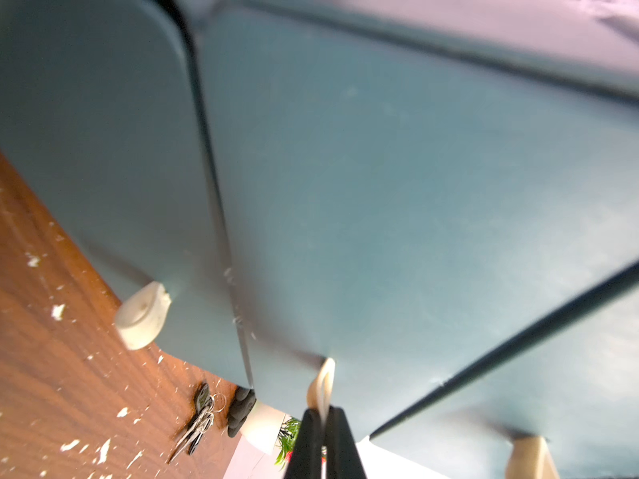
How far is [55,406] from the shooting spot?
123mm

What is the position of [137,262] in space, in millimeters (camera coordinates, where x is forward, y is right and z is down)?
(99, -67, 8)

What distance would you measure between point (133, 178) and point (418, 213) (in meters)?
0.07

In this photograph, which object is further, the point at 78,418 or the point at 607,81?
the point at 78,418

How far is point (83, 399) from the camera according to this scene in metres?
0.14

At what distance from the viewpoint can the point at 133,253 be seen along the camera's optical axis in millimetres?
95

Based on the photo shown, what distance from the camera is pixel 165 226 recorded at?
0.257 feet

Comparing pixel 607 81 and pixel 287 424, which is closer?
pixel 607 81

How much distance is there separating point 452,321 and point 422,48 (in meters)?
0.05

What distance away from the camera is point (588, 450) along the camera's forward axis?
0.259ft

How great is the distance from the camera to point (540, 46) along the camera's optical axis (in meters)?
0.04

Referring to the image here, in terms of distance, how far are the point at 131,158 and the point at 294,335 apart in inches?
2.61

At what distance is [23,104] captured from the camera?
0.06 metres

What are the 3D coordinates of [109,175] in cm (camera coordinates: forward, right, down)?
(7.1, -5.5, -1.5)

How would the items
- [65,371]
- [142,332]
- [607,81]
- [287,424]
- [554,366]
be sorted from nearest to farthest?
[607,81]
[554,366]
[142,332]
[65,371]
[287,424]

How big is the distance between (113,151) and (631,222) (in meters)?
0.10

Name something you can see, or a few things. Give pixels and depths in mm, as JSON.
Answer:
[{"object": "pale tab handle", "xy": [322, 383], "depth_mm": 87}]

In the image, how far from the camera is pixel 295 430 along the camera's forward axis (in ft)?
1.76
